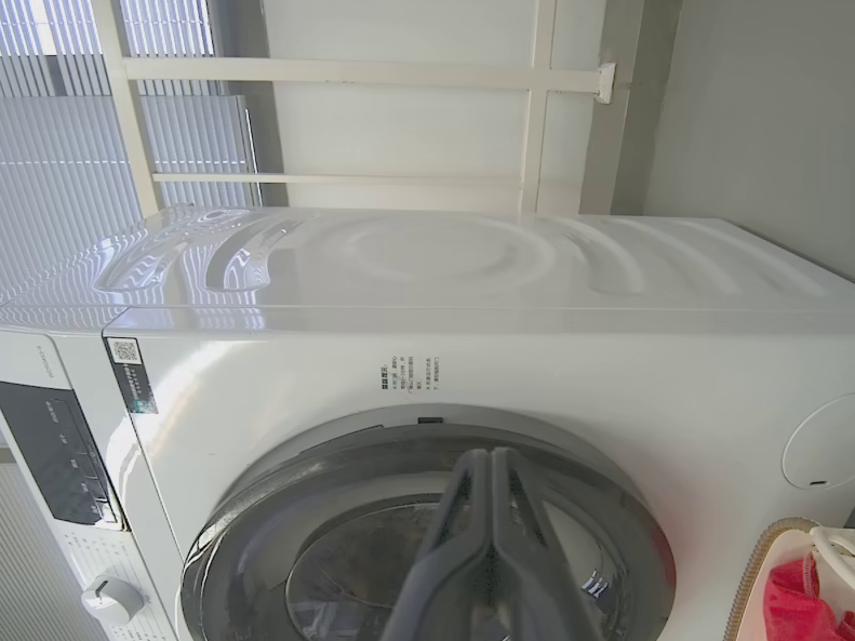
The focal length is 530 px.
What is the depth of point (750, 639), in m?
0.524
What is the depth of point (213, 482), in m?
0.431
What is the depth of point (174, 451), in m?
0.422
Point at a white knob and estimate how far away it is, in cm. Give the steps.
Pixel: (111, 600)
Opposite edges: (91, 582), (130, 617)
Apparent size = sqrt((130 - 91)**2 + (617 - 582)**2) = 52 px
True size ~ 4.8 cm
Distance = focal length * true size / apparent size = 530 * 4.8 / 52 = 48.9 cm
